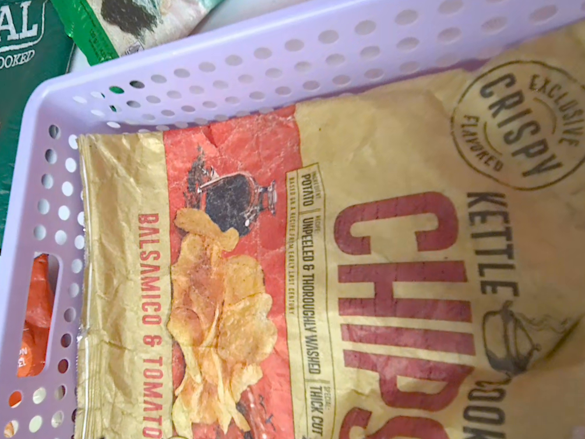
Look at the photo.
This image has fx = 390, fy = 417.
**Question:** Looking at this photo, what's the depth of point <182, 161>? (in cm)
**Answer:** About 23.8 cm.

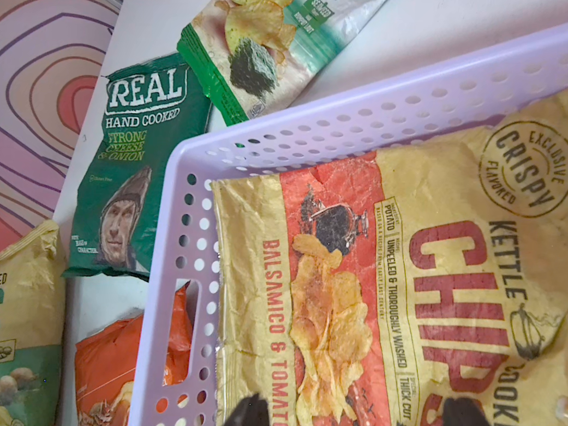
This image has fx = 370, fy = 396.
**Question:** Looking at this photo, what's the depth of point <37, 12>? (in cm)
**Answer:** About 62.8 cm.

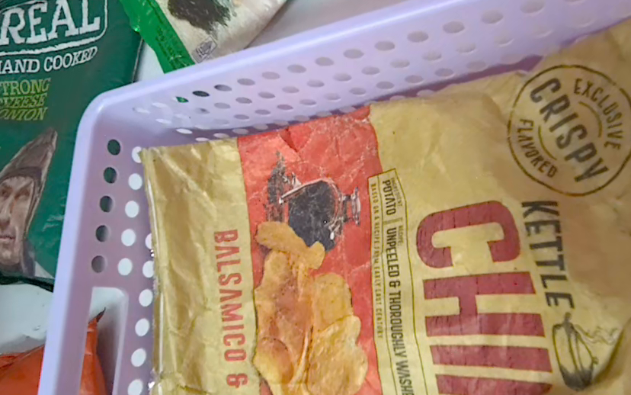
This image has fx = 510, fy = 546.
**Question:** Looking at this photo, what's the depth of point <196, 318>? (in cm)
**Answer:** About 29.3 cm.

